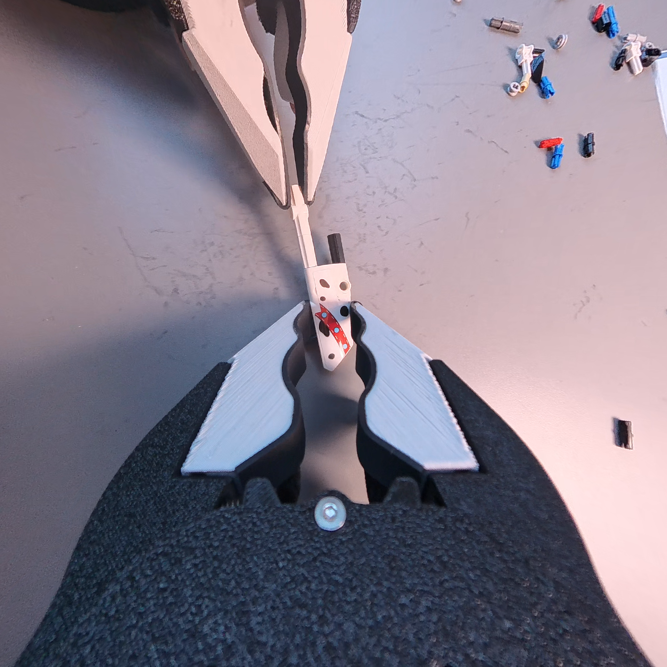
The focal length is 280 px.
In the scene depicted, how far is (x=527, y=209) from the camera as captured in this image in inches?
7.26

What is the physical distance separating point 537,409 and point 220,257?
0.658 feet

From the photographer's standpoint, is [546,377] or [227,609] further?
[546,377]

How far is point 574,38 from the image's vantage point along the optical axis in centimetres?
21.5

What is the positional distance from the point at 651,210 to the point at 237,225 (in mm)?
283

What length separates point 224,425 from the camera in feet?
0.24

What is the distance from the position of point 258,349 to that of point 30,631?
156mm

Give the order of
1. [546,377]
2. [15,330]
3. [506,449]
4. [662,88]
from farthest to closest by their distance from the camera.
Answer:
[662,88] → [546,377] → [15,330] → [506,449]

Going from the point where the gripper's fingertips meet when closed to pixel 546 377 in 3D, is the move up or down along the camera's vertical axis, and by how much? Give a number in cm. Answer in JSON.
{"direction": "down", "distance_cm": 4.1}

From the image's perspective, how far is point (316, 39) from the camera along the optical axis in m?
0.11

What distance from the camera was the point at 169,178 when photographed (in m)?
0.16

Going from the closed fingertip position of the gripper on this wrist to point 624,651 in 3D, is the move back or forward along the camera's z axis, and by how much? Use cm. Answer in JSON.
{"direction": "back", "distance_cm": 11.2}

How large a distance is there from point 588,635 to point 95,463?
6.82 inches

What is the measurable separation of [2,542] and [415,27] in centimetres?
37.3

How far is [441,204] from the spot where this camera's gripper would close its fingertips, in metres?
0.10

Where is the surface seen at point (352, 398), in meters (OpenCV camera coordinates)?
(0.010, 0.035, 0.151)

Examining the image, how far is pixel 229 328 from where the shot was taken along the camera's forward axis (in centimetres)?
14.8

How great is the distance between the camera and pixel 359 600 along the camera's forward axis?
0.04 m

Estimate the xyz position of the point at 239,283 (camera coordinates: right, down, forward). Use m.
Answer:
(-0.052, -0.027, 0.153)

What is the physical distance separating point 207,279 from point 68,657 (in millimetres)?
139

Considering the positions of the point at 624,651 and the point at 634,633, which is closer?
the point at 624,651

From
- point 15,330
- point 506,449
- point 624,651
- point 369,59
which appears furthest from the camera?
point 369,59

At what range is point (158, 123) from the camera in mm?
161

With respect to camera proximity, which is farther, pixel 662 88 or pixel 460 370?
pixel 662 88

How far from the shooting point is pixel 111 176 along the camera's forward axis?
153 mm

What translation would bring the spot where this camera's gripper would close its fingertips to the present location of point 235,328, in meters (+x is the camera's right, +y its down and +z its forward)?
(-0.052, 0.012, -0.004)

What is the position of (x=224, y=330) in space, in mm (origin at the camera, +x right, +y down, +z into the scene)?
(-57, -2, 148)
